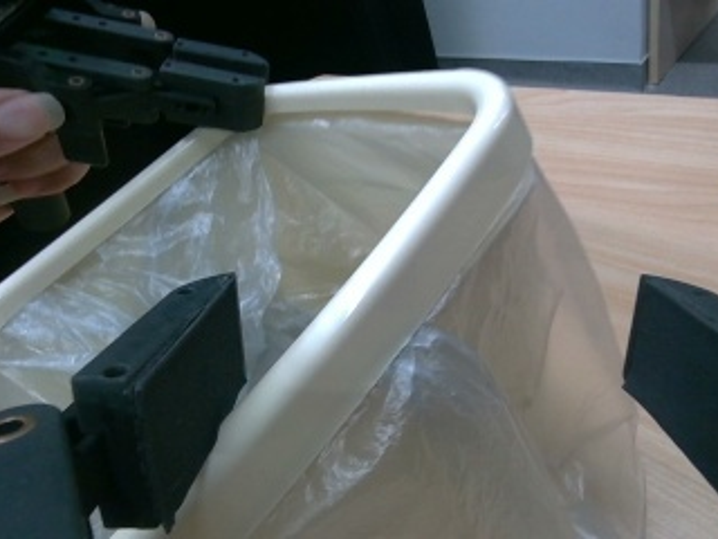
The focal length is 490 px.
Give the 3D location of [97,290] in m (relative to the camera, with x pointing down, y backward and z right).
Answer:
(0.008, -0.198, -0.102)

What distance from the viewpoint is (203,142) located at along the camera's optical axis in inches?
8.74

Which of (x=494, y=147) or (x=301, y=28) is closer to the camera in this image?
(x=494, y=147)

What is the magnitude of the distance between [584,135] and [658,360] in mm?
323

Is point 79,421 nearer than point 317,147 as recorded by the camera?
Yes

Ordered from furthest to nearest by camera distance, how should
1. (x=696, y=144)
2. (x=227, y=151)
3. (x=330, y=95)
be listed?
(x=696, y=144) > (x=227, y=151) > (x=330, y=95)

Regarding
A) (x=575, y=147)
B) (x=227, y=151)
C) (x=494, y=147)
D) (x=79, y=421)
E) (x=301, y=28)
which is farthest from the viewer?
(x=301, y=28)

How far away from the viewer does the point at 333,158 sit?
204 millimetres

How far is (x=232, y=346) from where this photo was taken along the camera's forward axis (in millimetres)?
89

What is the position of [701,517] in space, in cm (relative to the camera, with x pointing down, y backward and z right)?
(9.3, -17.3, 12.9)

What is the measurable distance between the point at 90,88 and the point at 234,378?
154 mm

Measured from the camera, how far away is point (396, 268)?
10.6cm

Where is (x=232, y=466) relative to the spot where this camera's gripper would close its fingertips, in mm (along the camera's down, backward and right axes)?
(24, 35, -36)

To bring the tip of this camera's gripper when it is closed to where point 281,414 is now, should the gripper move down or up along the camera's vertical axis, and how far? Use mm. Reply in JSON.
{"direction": "down", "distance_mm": 17}

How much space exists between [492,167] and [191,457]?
9.1 centimetres

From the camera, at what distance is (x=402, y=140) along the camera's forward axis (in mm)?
177

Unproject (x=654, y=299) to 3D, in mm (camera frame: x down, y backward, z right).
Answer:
(5, -83, 53)

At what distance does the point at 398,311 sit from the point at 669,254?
0.223 m

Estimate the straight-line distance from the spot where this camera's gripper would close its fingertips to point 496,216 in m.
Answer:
0.030

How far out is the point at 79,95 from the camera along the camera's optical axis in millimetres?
189

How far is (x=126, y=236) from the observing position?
0.209 m

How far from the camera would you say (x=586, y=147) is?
348 millimetres

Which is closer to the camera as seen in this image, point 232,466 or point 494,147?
point 232,466

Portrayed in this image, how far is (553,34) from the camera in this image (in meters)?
1.465

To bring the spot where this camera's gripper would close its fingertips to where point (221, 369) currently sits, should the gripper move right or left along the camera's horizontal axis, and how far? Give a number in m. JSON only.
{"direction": "left", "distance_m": 0.040}

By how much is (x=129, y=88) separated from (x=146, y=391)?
0.167 metres

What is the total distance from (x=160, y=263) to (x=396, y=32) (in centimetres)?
150.1
